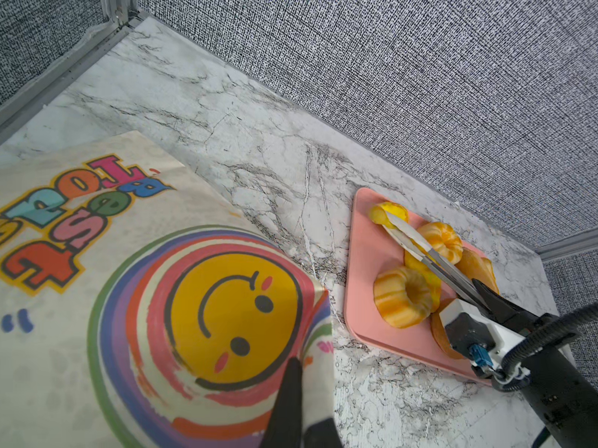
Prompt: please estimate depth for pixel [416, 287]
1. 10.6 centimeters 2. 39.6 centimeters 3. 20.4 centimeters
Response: 2.

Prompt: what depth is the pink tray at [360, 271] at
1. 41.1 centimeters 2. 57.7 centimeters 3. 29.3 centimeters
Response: 1.

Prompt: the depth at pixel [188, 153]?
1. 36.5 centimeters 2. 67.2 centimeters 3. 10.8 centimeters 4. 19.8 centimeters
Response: 1.

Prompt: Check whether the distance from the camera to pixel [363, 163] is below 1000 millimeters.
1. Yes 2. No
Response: 1.

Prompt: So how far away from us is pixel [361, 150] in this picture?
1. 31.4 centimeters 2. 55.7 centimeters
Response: 2.

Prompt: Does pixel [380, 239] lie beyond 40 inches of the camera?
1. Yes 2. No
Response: 2.

